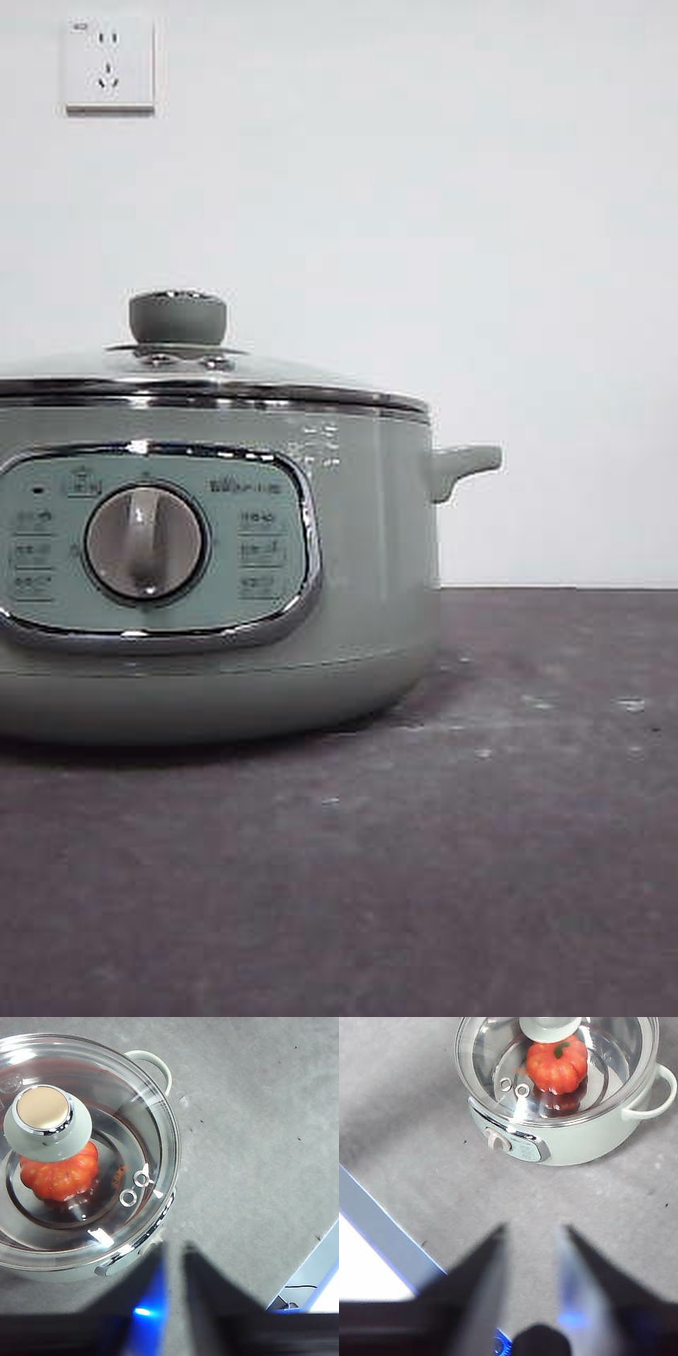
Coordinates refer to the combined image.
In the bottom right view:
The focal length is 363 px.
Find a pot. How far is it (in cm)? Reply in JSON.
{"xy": [592, 1143], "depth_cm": 43.7}
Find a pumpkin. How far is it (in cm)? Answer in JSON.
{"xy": [556, 1065], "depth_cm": 45.6}
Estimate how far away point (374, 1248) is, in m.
0.504
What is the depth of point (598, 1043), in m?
0.519
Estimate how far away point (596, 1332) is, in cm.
8.6
